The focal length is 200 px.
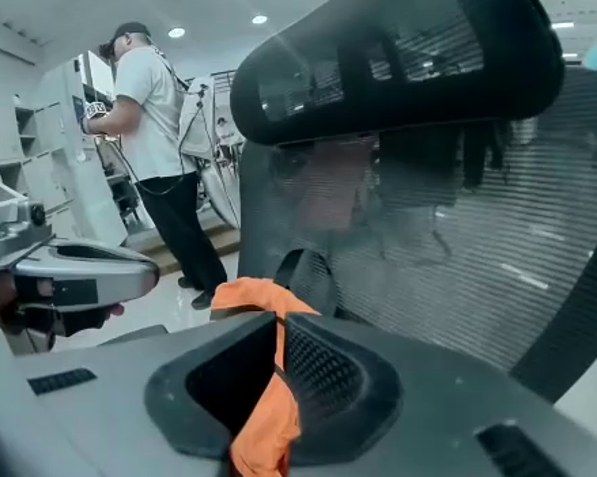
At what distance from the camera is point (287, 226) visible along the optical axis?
0.313 m

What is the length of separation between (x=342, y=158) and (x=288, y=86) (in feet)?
0.359

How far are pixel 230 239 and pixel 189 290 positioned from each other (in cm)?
66.9

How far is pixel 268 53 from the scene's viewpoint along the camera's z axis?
0.667 feet

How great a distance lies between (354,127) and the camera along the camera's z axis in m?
0.199

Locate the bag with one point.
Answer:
[268, 413]

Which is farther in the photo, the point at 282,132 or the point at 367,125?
the point at 282,132

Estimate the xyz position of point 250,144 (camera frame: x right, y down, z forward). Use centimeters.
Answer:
(-8.9, -17.9, 35.9)

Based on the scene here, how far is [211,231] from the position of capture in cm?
218.5

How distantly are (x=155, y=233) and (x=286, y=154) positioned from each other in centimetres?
255.2

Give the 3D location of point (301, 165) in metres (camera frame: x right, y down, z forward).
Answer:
(0.005, -0.104, 0.281)

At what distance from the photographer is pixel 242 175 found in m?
0.384

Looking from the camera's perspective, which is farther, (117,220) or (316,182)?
(117,220)

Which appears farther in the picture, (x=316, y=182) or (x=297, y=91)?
(x=316, y=182)

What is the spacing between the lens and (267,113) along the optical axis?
0.804ft

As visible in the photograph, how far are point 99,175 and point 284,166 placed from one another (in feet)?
8.994

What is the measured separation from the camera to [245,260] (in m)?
0.404

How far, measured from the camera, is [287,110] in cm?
22.8
